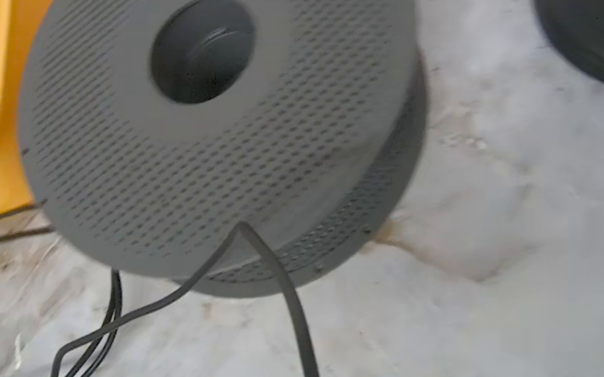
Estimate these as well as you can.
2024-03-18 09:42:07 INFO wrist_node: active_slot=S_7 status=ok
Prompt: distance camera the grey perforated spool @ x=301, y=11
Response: 8.5 in

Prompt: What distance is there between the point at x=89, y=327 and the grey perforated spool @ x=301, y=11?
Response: 7.7 in

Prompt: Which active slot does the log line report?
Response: The log line reports the active slot as S_7.

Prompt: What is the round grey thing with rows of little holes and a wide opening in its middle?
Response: It looks like an empty spool with two perforated flanges.

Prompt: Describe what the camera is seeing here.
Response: A grey spool covered in small holes sits on a pale, marble-patterned surface, with thin dark cables in front of it and beside it. Part of something yellow-orange shows at the left edge, and a dark rounded object is cut off at the top right.

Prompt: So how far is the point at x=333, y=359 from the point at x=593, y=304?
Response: 4.6 in

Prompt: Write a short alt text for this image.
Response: Grey perforated spool and dark cables on a marbled surface

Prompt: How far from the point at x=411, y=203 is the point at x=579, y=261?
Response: 3.1 in

